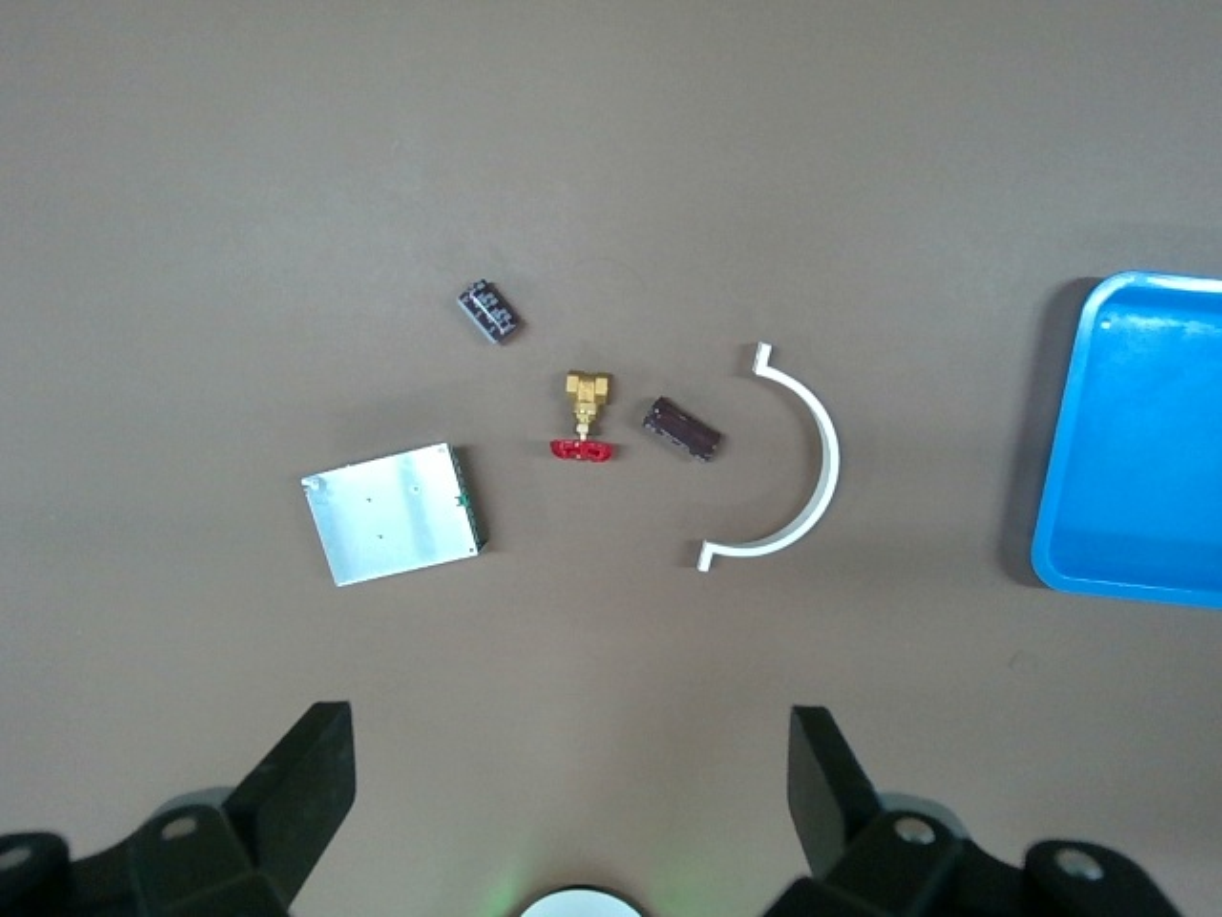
**Question:** Would it be wrong to say the white curved clip is in the left half of the picture?
**Answer:** yes

**Question:** From which side should air be blown at the white curved clip to move it away from the photo's middle, right or left?
**Answer:** left

**Question:** Dragging the metal plate near (392, 514) to the left in the image: away from the centre or toward the centre?
**Answer:** away from the centre

**Question:** Could the gripper sweep through the whole left half of the photo and hit the metal plate near (392, 514)?
**Answer:** yes

